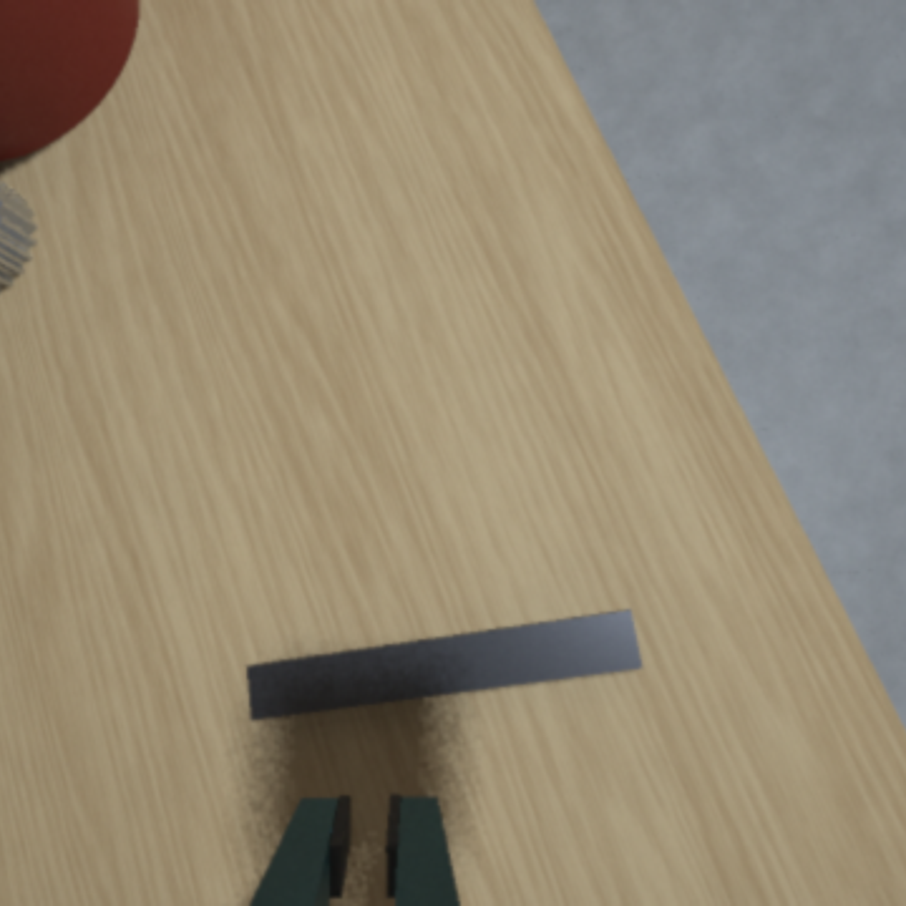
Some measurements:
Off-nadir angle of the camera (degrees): 13
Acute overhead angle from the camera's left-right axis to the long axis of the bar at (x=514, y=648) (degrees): 9
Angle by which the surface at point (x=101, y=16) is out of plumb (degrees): 7
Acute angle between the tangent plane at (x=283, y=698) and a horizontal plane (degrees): 0
